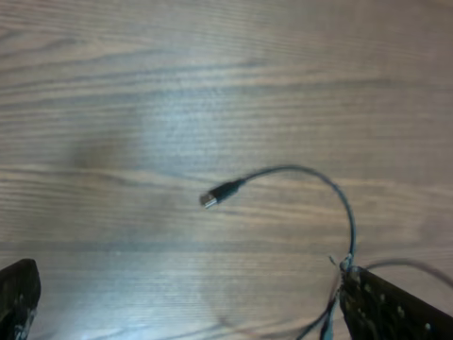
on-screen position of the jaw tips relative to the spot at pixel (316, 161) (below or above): below
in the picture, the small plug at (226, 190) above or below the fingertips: above
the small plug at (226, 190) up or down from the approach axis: down
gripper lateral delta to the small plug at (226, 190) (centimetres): 3.1 right
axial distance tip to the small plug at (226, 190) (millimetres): 207
